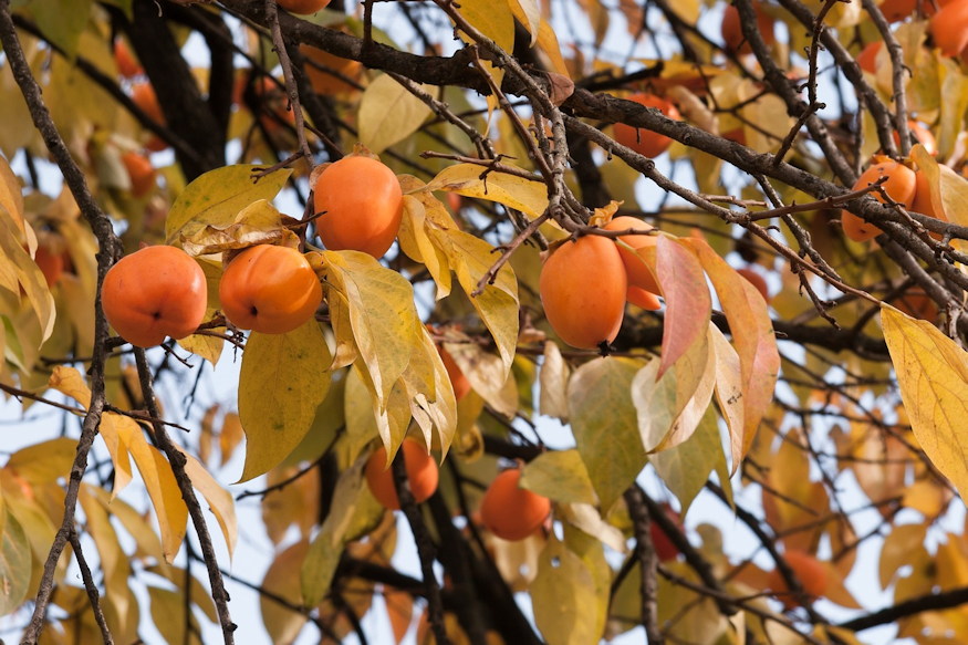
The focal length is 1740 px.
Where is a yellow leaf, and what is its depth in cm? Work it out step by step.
Position in the image: (280, 393)
Edges: (251, 478), (306, 321)
Span in pixels = √((306 - 251)² + (478 - 321)²) = 166 px
Actual span ≈ 11.1 cm
Distance = focal length · actual span / span in pixels = 1740 · 11.1 / 166 = 116.3 cm
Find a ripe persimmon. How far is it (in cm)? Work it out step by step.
Position in the image: (584, 291)
Edges: (584, 349), (585, 236)
Span in pixels = √((585 - 584)² + (349 - 236)²) = 113 px
Actual span ≈ 6.8 cm
Distance = focal length · actual span / span in pixels = 1740 · 6.8 / 113 = 104.7 cm
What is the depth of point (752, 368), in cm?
102.3
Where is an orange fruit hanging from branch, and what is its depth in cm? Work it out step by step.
Position in the image: (155, 295)
Edges: (104, 312), (204, 279)
Span in pixels = √((204 - 104)² + (312 - 279)²) = 105 px
Actual span ≈ 6.3 cm
Distance = focal length · actual span / span in pixels = 1740 · 6.3 / 105 = 104.4 cm
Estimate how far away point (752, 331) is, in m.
1.029
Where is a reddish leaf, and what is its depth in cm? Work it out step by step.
Position in the image: (680, 299)
Edges: (678, 359), (679, 241)
Span in pixels = √((679 - 678)² + (359 - 241)²) = 118 px
Actual span ≈ 6.6 cm
Distance = focal length · actual span / span in pixels = 1740 · 6.6 / 118 = 97.3 cm
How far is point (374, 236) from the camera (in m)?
1.078
